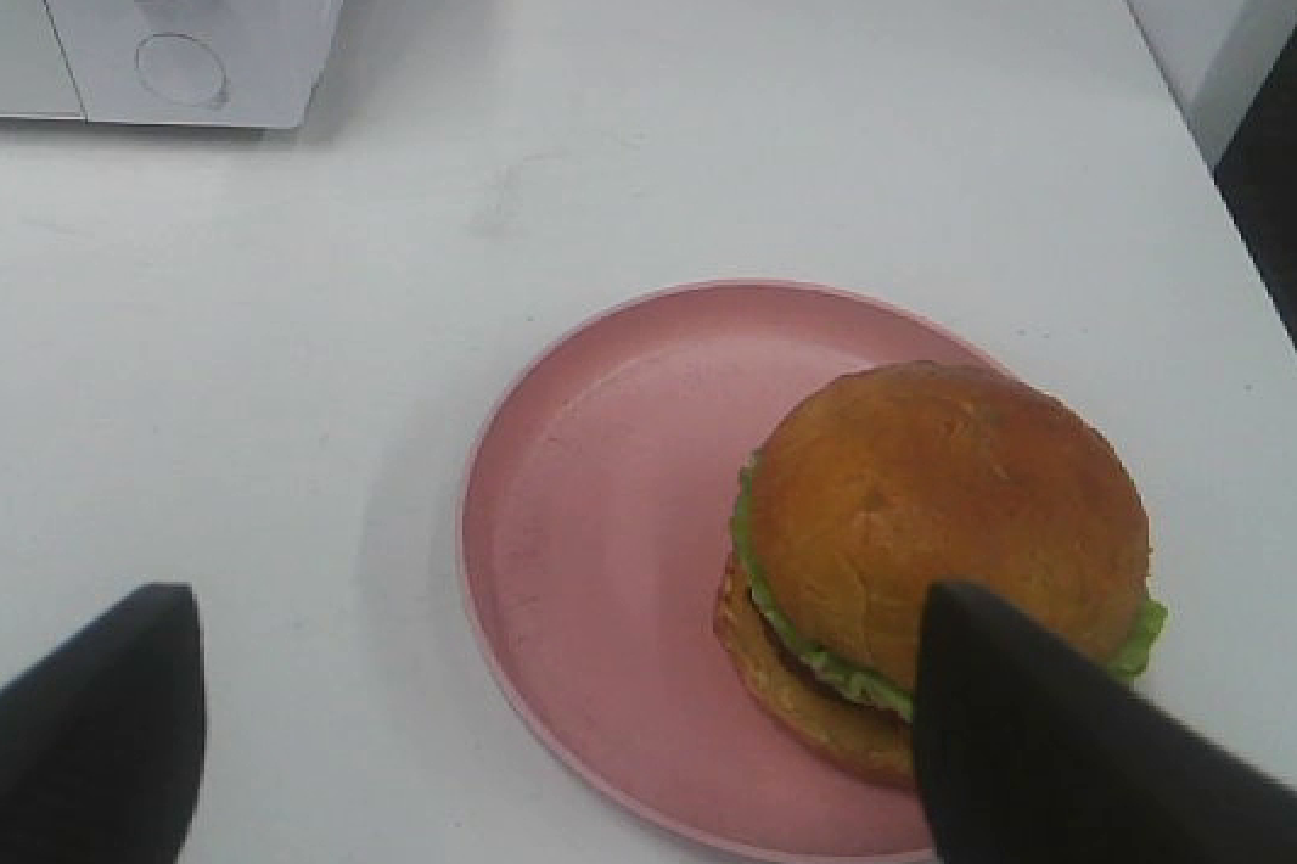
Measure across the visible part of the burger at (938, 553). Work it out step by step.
Physical span ~ 12.1 cm
Edge pixels: (730, 654), (1120, 465)
Apparent span = sqrt((1120 - 730)**2 + (654 - 465)**2) = 433 px
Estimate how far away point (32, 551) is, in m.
0.406
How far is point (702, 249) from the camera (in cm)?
50.2
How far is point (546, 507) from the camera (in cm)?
41.1
